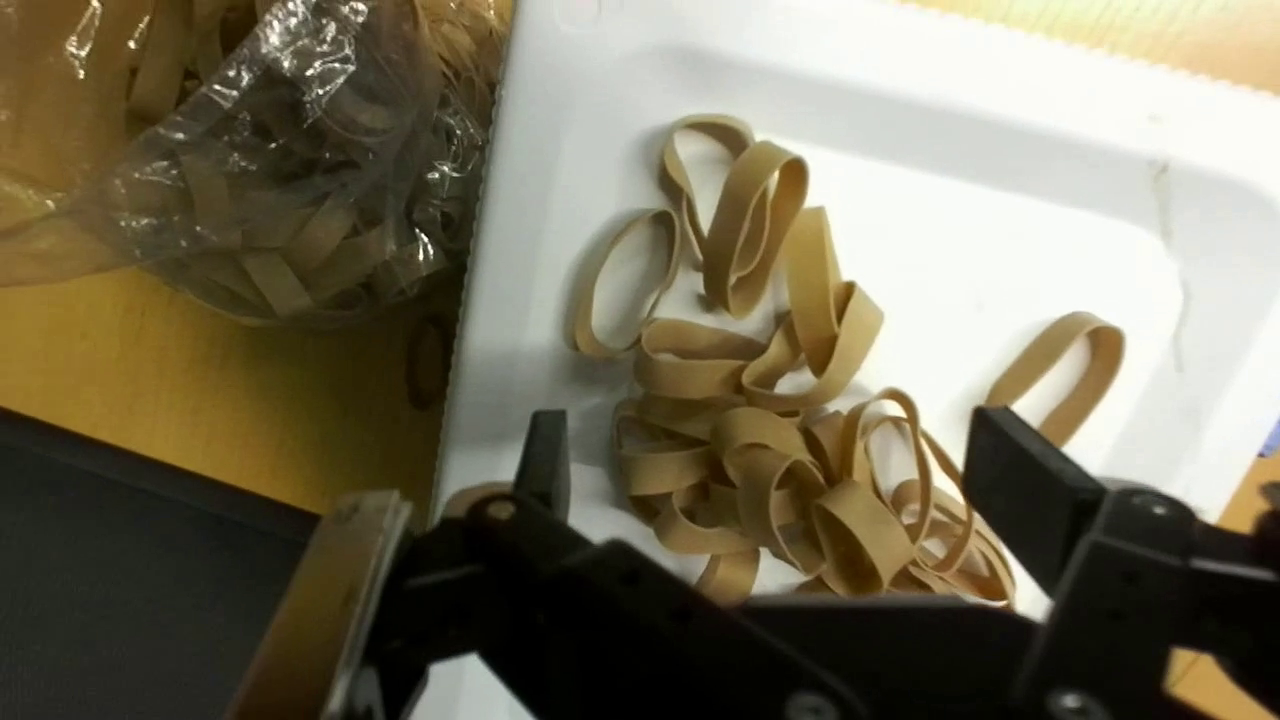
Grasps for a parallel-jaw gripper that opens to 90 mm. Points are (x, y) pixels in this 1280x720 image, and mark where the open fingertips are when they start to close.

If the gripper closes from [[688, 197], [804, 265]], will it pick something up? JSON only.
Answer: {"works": true}

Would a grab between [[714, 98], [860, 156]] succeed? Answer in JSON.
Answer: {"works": false, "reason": "slips"}

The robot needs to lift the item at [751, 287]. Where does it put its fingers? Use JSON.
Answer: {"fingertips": [[675, 206], [815, 257]]}

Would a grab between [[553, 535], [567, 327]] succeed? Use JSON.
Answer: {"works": false, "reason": "misses"}

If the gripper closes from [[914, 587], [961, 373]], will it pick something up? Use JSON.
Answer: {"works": false, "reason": "slips"}

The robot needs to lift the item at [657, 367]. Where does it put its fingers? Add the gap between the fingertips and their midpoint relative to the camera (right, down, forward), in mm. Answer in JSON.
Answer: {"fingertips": [[755, 569], [789, 343]], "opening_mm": 84, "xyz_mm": [43, 33, 241]}

